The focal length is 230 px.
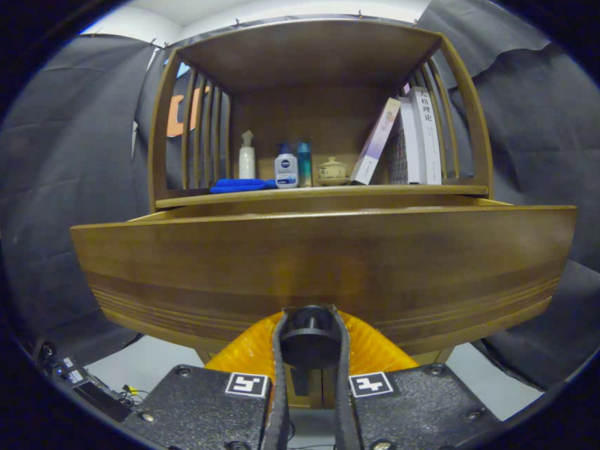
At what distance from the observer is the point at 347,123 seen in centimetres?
57.2

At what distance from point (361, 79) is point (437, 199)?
1.582ft

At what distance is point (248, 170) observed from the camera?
579 millimetres

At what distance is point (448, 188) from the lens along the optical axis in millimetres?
259

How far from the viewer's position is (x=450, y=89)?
0.649m

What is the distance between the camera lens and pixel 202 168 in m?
0.482

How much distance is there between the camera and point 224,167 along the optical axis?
1.934ft

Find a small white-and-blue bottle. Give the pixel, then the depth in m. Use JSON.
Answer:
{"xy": [285, 168], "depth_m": 0.575}

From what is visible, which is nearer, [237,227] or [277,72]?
[237,227]

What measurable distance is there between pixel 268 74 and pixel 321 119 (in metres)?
0.220

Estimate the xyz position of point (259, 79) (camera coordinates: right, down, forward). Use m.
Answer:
(-0.122, -0.460, 0.487)

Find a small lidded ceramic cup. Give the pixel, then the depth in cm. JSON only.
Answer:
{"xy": [333, 171], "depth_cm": 53.2}

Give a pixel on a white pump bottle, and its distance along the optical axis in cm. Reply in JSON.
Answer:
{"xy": [247, 156], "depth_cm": 57.5}

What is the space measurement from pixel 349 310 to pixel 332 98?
0.648m

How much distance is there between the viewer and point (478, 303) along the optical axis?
140 mm

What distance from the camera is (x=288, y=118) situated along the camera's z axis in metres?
0.585

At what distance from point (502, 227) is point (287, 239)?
0.175 m

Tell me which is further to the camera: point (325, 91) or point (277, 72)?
point (325, 91)

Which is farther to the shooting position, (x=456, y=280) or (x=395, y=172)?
(x=395, y=172)

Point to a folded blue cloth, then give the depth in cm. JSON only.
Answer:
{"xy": [242, 185], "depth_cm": 49.5}

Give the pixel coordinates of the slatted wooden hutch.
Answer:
(308,48)

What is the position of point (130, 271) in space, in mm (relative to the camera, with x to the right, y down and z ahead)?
(-154, 47, 154)
